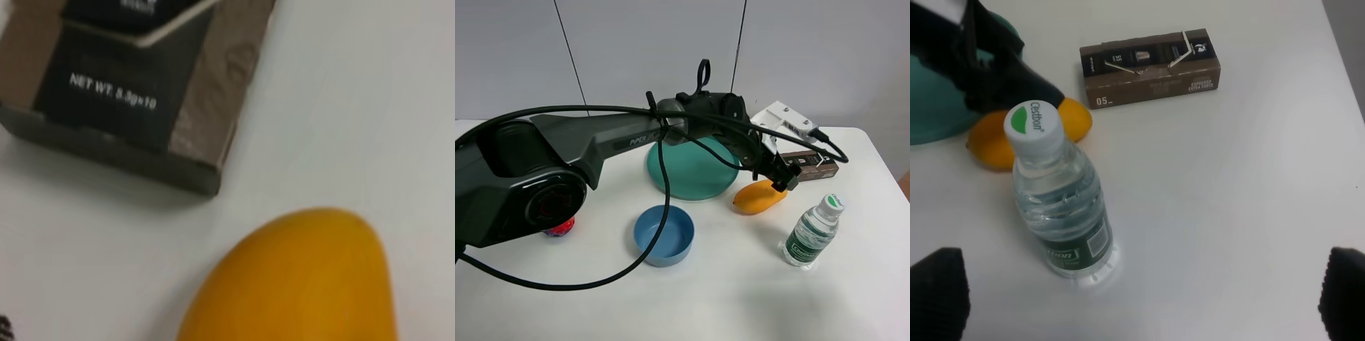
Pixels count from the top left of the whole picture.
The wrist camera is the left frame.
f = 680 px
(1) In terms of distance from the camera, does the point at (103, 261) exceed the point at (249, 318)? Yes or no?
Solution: yes
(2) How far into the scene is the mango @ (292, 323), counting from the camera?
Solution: 13.8 cm.
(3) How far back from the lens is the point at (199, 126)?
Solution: Maybe 17.6 cm.
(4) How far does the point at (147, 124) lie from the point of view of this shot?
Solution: It's 17.6 cm away.
